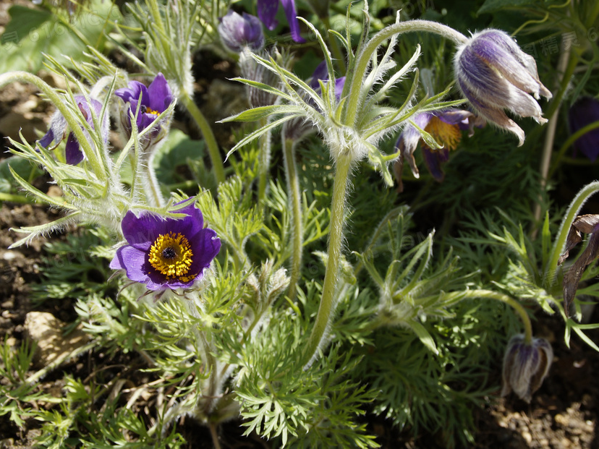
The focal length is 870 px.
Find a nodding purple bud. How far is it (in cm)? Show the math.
Position in the image: (500, 79)
Opposite edges: (472, 36), (524, 140)
Size in the image = sqrt((524 - 472)^2 + (140 - 36)^2) = 116 px
Real size: about 4.6 cm
Depth = focal length * real size / size in the image = 870 * 4.6 / 116 = 34.5 cm
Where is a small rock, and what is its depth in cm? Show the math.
Position in the image: (52, 337)
Opposite edges: (25, 320), (74, 350)
Size in the image = sqrt((74 - 25)^2 + (350 - 320)^2) = 57 px
Real size: about 3.0 cm
Depth = focal length * real size / size in the image = 870 * 3.0 / 57 = 45.8 cm
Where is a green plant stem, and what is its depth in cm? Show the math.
Position in the image: (332, 258)
Opposite edges: (307, 366), (348, 152)
Size in the image = sqrt((348 - 307)^2 + (366 - 152)^2) = 218 px
Real size: about 9.2 cm
Depth = focal length * real size / size in the image = 870 * 9.2 / 218 = 36.7 cm
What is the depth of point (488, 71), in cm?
34.3
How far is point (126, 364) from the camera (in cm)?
45.8
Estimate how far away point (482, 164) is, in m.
0.509
